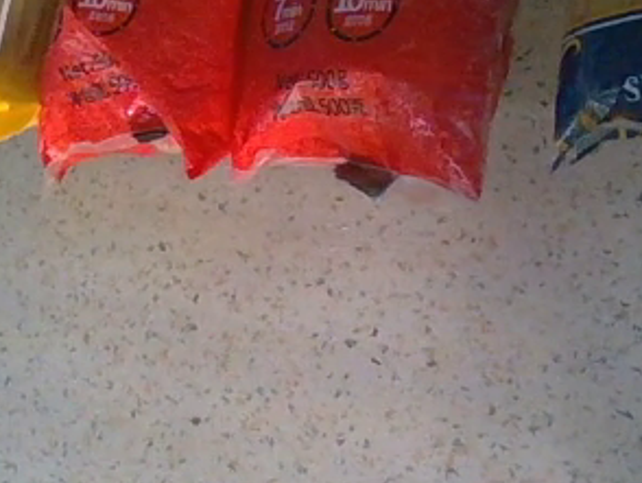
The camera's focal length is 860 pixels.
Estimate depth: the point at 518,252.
0.284 m

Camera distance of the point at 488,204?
0.293 m

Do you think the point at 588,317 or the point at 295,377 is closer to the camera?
The point at 588,317

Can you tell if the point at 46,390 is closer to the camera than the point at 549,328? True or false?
False

